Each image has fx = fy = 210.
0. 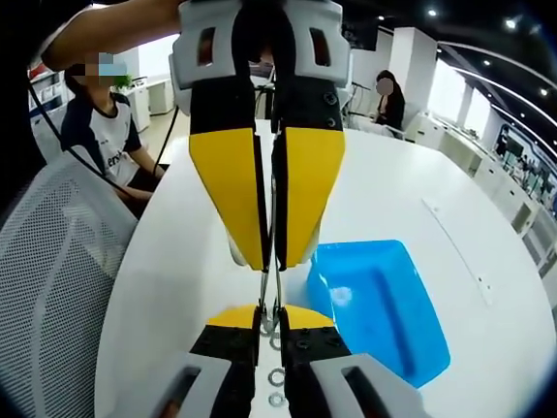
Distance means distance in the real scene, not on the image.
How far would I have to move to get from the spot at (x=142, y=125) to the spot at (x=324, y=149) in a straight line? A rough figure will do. It comes to 3.55 m.
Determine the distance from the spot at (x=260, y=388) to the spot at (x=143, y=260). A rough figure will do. 0.20 m or so.
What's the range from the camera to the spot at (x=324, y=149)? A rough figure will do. That's 0.06 m.
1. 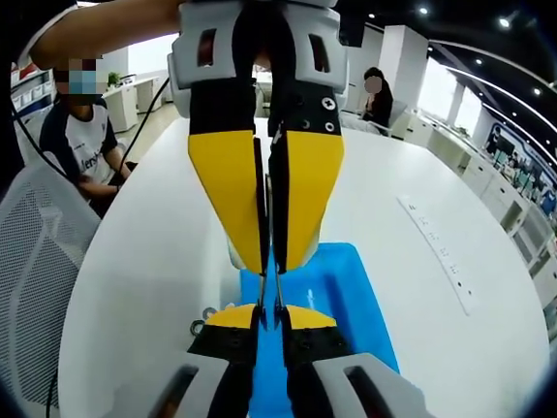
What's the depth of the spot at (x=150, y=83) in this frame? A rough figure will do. Approximately 2.67 m.
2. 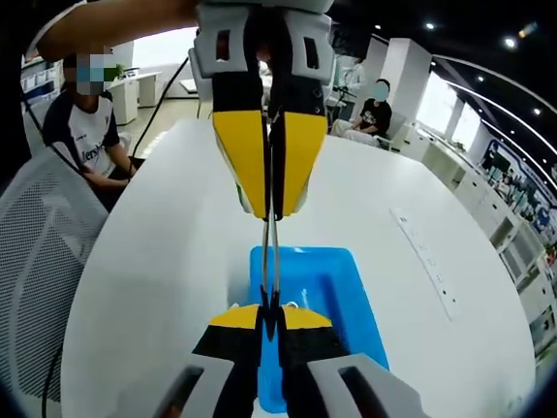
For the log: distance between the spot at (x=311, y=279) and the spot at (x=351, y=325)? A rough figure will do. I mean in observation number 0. Looks like 0.07 m.
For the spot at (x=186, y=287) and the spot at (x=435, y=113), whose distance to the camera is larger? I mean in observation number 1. Looks like the spot at (x=435, y=113).
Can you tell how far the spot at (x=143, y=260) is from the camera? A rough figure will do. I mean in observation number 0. Around 0.22 m.
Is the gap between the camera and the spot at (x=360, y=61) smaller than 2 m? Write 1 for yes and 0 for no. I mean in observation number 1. 0
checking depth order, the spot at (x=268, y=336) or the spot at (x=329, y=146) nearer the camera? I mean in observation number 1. The spot at (x=329, y=146), I think.
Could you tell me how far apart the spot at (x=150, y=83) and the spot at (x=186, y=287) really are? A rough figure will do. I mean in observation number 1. Around 4.08 m, point to point.
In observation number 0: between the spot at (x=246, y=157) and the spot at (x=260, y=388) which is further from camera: Farther: the spot at (x=260, y=388)
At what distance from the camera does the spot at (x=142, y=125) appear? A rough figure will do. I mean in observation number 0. Looks like 2.55 m.
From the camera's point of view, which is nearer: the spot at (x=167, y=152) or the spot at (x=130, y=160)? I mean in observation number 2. The spot at (x=167, y=152) is closer to the camera.
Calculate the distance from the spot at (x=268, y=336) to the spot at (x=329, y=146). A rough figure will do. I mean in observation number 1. About 0.18 m.
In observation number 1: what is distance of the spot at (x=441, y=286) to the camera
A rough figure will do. Looks like 0.23 m.
